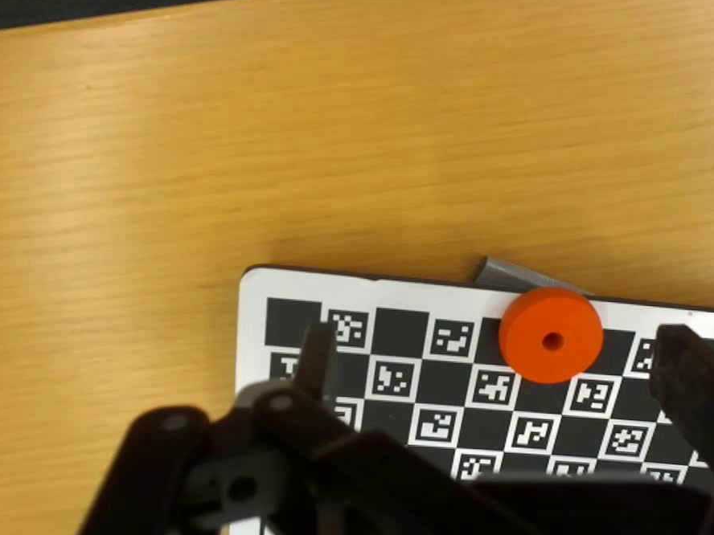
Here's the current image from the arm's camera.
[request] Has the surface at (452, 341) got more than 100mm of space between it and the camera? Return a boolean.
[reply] true
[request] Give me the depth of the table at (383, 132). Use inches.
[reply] 8.6in
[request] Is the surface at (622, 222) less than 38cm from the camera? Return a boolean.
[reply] true
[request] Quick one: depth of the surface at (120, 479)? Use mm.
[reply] 94mm
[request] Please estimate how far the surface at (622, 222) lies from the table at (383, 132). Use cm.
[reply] 10.1cm
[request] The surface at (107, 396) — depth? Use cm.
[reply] 25.3cm
